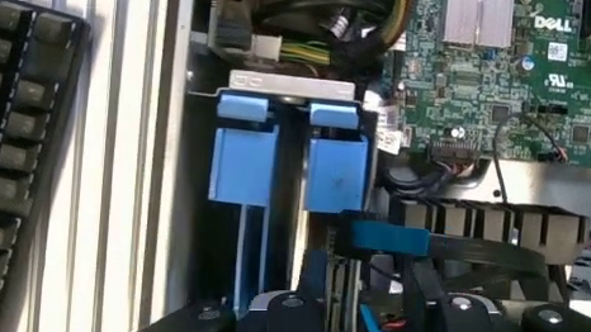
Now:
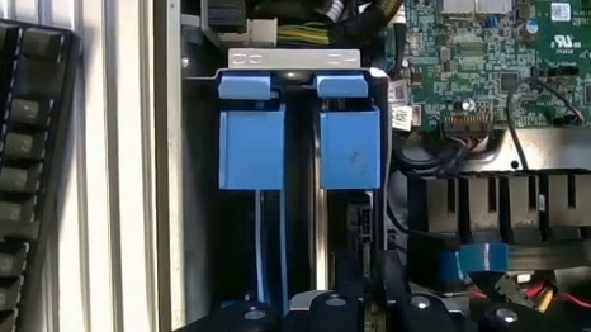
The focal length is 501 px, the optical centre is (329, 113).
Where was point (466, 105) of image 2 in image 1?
[455, 132]
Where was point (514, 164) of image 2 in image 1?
[496, 192]
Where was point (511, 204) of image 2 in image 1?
[485, 236]
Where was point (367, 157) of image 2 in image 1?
[350, 185]
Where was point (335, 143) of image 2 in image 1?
[322, 169]
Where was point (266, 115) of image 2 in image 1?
[260, 136]
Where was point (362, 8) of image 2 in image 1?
[364, 32]
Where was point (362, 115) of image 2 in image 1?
[349, 146]
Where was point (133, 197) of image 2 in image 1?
[126, 184]
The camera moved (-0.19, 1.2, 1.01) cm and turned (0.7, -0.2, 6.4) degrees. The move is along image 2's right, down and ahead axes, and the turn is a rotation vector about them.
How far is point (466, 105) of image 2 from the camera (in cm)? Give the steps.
Same point in image 1: (455, 132)
Lens distortion: small
Without the rotation = (455, 132) rotated by (-0.7, 0.2, -6.4) degrees = (459, 124)
Parallax in y = 124 - 105 = 19 px
Pixels from centre = 124 - 113 = 11 px
Depth = (focal length × move down - pixels from centre × move ahead) / parallax = (501 × 1.2 - 11 × 1.01) / 19 = (601.2 - 11.11) / 19 = 590.09 / 19 = 31.1 cm
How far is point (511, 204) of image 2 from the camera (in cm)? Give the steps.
Same point in image 1: (485, 236)
Lens distortion: small
Without the rotation = (485, 236) rotated by (-0.7, 0.2, -6.4) degrees = (501, 224)
Parallax in y = 224 - 204 = 20 px
Pixels from centre = 224 - 113 = 111 px
Depth = (focal length × move down - pixels from centre × move ahead) / parallax = (501 × 1.2 - 111 × 1.01) / 20 = (601.2 - 112.11) / 20 = 489.09 / 20 = 24.5 cm
